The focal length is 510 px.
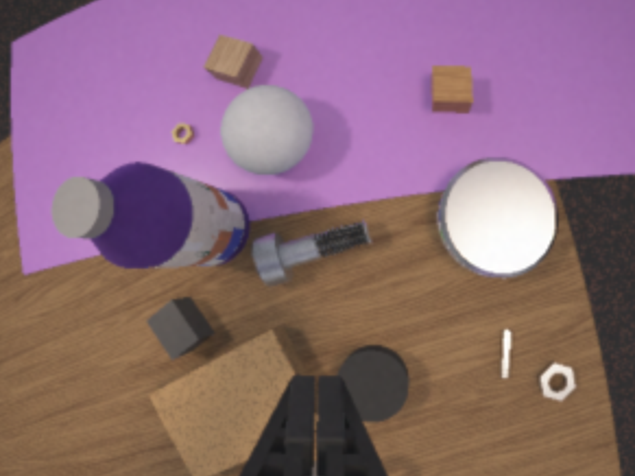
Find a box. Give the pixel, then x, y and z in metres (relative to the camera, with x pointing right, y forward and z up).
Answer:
[228, 402], at (-0.069, 0.366, -0.124)

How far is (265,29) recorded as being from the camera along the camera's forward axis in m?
0.407

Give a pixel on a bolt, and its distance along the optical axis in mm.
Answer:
[284,256], 367 mm

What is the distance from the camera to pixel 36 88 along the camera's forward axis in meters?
0.450

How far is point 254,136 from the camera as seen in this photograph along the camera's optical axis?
0.336 m

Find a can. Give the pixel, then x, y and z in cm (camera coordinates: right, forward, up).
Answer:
(498,217), at (12.3, 33.3, 1.7)

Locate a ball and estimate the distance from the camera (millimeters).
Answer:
[267, 129], 334 millimeters

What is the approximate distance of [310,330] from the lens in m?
0.390

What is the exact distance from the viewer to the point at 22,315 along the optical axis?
0.443 m

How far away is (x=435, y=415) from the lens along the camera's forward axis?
368 millimetres

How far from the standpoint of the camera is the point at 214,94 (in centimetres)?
41.2

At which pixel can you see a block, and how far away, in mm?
(180, 326), 372 mm

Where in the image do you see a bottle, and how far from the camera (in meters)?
(151, 217), 0.261 meters

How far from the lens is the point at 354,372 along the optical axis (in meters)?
0.353
